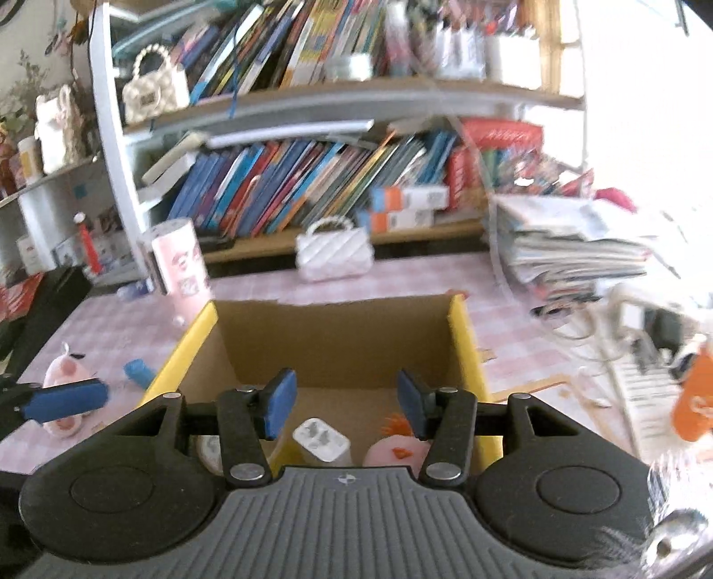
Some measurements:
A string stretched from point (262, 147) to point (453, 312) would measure 50.2 centimetres.
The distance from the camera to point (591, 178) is 53.6 centimetres.
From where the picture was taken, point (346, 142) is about 59.4 centimetres away.
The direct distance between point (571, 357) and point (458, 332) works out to 21.7 centimetres.
